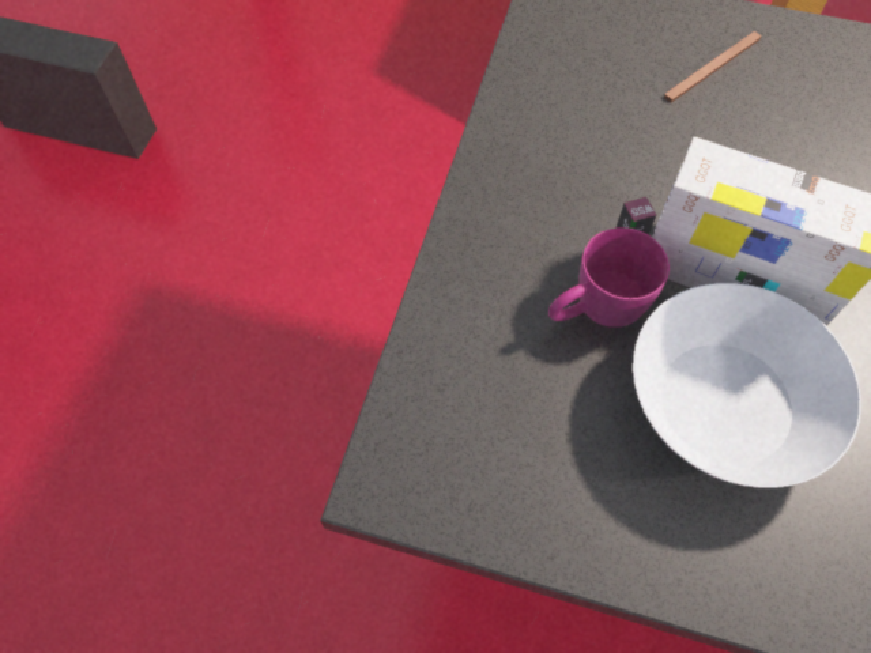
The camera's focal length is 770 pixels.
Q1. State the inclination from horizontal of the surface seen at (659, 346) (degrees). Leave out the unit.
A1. 52

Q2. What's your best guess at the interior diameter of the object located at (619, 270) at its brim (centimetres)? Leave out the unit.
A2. 7.1

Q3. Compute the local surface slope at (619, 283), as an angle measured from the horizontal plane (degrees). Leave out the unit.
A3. 0

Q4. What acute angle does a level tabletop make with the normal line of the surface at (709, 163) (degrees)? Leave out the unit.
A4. 90

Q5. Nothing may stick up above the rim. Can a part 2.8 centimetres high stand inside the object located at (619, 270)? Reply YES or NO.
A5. YES

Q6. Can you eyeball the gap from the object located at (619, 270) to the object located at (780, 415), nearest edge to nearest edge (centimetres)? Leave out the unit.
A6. 0.9

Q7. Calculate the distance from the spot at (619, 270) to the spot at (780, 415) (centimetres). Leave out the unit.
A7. 18.9

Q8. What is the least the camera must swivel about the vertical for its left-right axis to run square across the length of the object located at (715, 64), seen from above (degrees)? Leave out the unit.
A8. 50

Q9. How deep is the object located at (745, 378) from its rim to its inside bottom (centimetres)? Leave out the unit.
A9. 4.9

